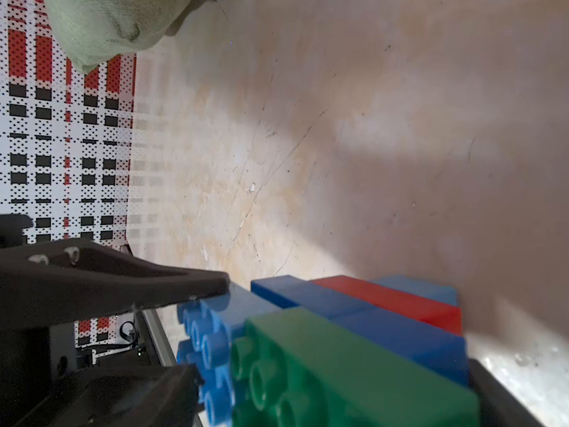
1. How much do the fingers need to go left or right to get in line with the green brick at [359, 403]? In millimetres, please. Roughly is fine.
6 mm right
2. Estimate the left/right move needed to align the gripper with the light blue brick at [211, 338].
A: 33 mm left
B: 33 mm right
A: 33 mm left
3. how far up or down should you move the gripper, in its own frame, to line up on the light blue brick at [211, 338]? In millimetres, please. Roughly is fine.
8 mm up
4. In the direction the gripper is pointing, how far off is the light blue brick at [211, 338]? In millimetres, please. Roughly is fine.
9 mm
